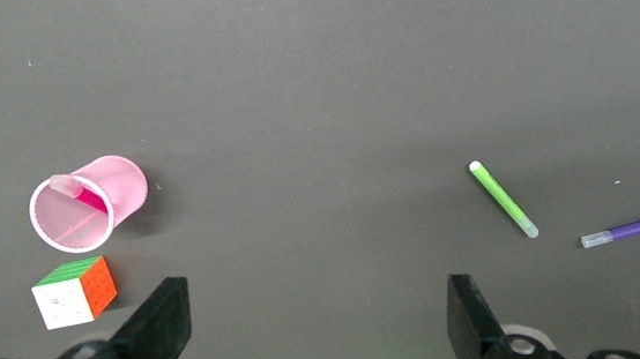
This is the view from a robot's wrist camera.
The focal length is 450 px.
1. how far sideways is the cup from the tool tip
29.6 cm left
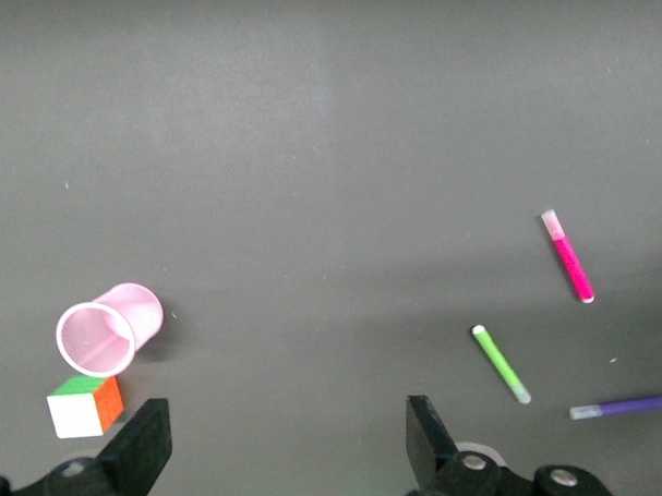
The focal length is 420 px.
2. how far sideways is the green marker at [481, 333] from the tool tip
22.3 cm right
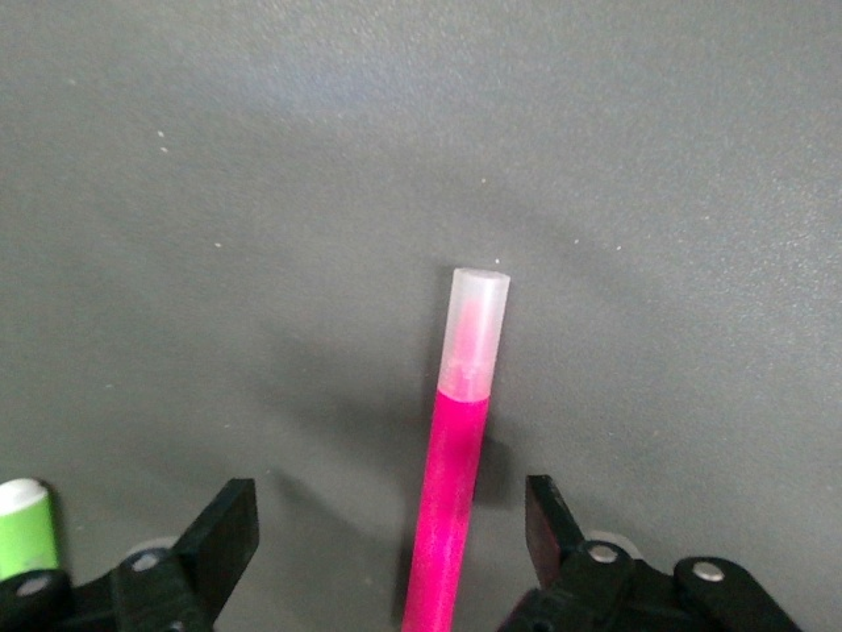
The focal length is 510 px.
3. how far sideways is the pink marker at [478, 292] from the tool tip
2.5 cm right
